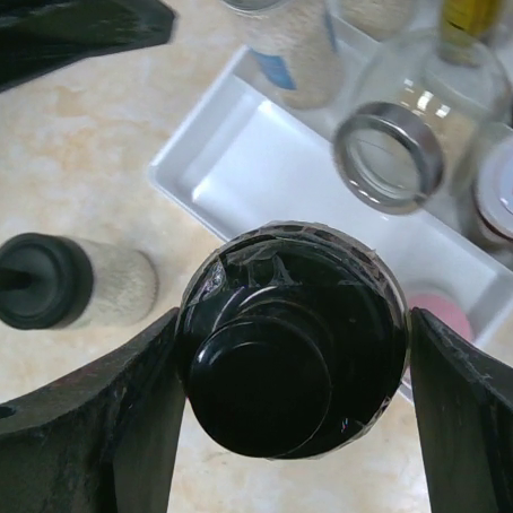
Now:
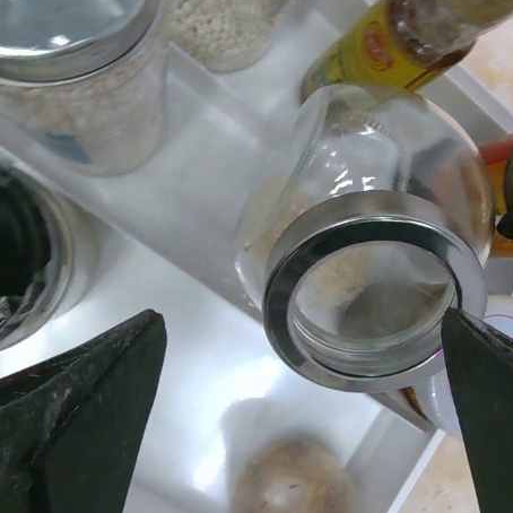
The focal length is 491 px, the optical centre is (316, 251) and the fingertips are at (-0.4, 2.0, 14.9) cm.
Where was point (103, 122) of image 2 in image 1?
[292, 46]
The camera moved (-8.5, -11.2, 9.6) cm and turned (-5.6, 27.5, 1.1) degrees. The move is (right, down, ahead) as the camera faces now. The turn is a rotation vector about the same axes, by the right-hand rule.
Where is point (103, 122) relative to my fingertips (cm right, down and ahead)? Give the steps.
Same point in image 1: (292, 46)
Lens distortion: small
Without the rotation = (292, 46) rotated by (5.6, -27.5, -1.1) degrees = (14, -50)
Parallax in y = -50 − 122 = -172 px
Pixels from centre = -50 − 251 = -301 px
Depth = (focal length × move down − pixels from centre × move ahead) ÷ parallax = (491 × (-11.2) − (-301) × 9.6) ÷ (-172) = (-5499.2 − (-2889.6)) ÷ (-172) = -2609.6 ÷ (-172) = 15.2 cm
Right of the camera = (x − centre x) × depth ÷ focal length = (103 − 316) × 15.2 ÷ 491 = -6.6 cm
Down from the camera = (y − centre y) × depth ÷ focal length = (122 − 251) × 15.2 ÷ 491 = -4.0 cm
From the fingertips = (right, down, depth) − fingertips = (-6.6, -4.0, 15.2) − (-0.4, 2.0, 14.9) = (-6.2, -6.0, 0.3) cm
Is that point where the fingertips would close? no
